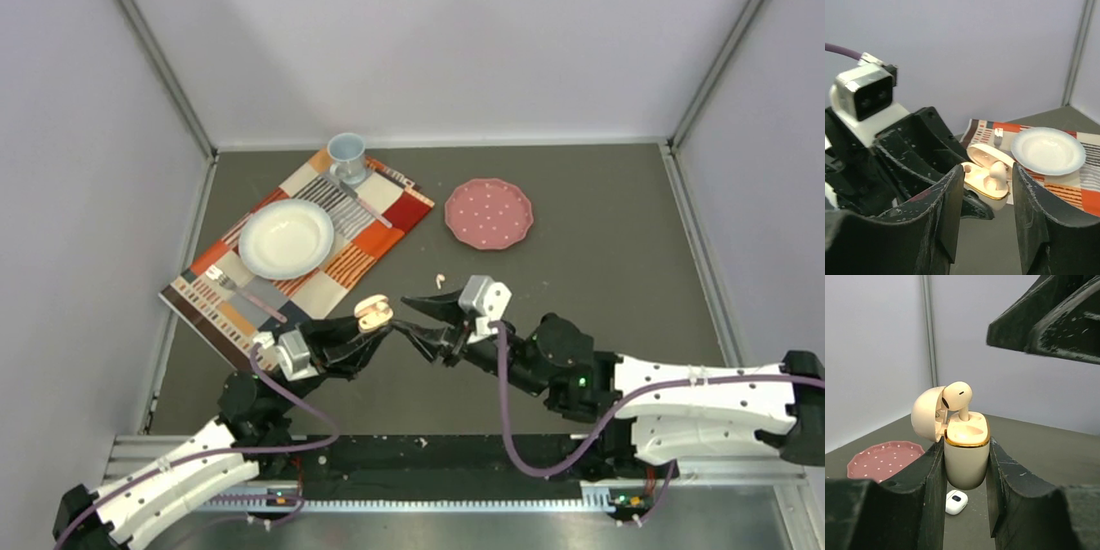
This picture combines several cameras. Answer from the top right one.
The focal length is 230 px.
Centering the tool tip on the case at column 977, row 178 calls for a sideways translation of 1.1 cm left.
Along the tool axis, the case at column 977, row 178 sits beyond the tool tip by 2.0 cm.
